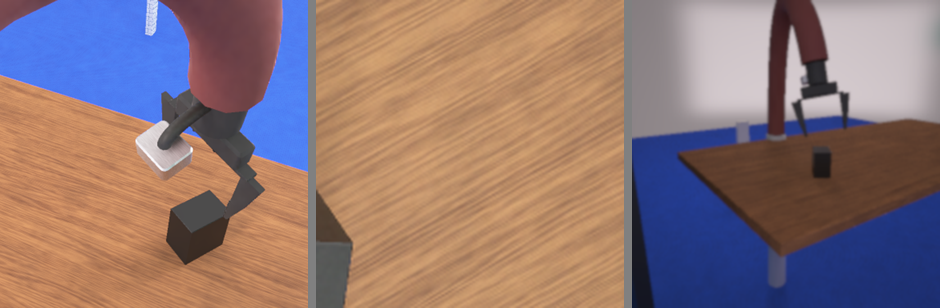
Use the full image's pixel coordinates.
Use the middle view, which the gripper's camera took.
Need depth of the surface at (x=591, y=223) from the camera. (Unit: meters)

0.333 m

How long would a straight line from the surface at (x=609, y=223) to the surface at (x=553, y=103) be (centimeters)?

7.6 cm

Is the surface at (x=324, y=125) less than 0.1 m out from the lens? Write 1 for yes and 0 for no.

0

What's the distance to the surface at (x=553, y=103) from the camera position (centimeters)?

30.7 cm

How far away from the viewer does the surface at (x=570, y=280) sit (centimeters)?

33.7 cm

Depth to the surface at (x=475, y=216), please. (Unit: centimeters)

30.3 cm

